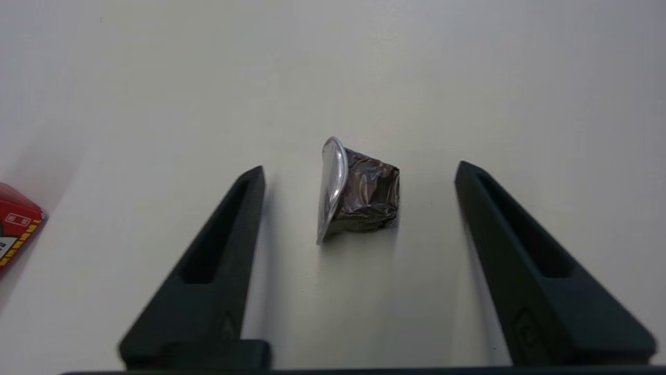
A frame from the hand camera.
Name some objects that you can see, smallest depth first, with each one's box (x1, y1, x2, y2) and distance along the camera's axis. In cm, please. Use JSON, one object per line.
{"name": "brown coffee capsule", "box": [317, 137, 400, 244], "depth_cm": 10.8}
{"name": "red box", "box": [0, 183, 45, 273], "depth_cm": 13.1}

